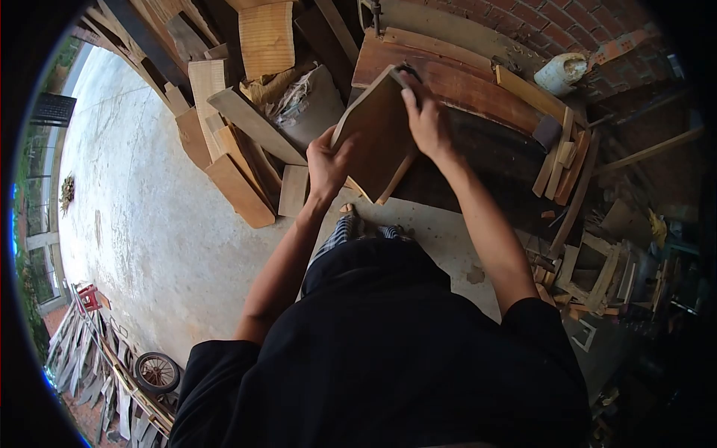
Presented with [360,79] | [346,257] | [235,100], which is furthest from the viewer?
[235,100]

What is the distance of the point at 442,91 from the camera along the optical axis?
1.682ft

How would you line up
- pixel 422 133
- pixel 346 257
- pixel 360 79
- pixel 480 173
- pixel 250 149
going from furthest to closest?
pixel 250 149 > pixel 480 173 > pixel 360 79 > pixel 346 257 > pixel 422 133

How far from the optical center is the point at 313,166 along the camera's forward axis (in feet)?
1.08

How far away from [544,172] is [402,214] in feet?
2.79

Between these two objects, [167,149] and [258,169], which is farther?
[167,149]

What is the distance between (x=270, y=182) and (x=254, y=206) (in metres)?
0.17

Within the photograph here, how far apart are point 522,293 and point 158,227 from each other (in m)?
2.23

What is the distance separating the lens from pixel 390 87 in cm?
34.8

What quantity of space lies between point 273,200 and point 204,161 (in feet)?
1.76

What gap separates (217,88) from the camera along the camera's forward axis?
71.7 centimetres

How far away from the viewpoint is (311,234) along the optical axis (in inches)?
13.17

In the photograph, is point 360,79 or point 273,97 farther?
point 273,97

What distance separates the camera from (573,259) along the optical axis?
1176 millimetres

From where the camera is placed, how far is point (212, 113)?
0.80 m

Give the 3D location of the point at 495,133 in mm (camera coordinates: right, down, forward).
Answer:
(366, -259, 532)

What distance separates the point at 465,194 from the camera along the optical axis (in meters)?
0.32

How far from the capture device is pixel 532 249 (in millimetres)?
1245

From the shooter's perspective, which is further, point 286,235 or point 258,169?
point 258,169

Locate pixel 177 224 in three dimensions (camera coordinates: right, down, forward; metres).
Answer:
(-1.426, -0.011, 1.312)

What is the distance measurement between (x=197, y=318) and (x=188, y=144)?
135.3 cm

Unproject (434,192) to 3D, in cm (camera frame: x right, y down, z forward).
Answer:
(17.7, -8.7, 56.5)

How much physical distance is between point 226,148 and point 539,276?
6.915 ft
